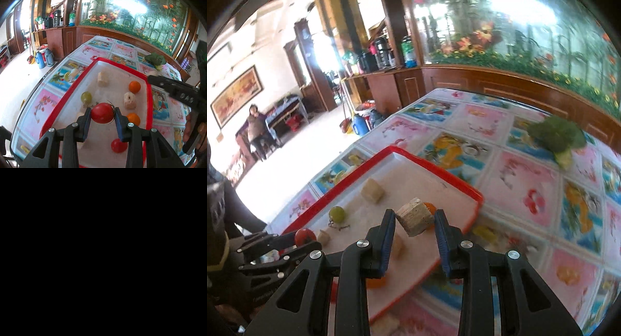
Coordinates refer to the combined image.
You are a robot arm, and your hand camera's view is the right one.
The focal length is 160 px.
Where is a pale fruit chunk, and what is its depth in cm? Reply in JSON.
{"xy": [415, 220], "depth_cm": 11.0}
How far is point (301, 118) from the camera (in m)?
3.027
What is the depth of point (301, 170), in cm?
170.7
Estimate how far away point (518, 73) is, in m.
0.729
